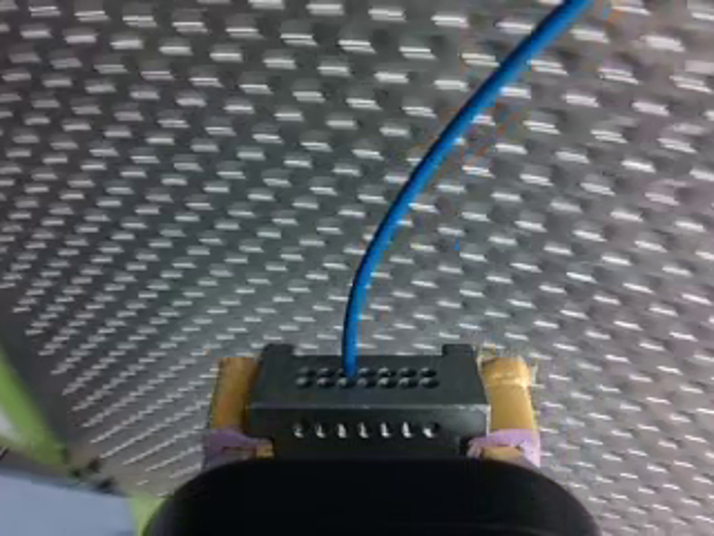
What depth does the camera see the point at column 201, row 383 at?

The point at column 201, row 383 sits about 0.398 m away.

Is the point at column 692, row 152 located more distant from the camera compared to the point at column 21, row 298? Write 1 for yes and 0 for no.

0

What is the depth value of the point at column 103, row 257?

The camera is 0.344 m from the point at column 103, row 257.

Depth estimate for the point at column 32, row 137, please.

Approximately 0.301 m.

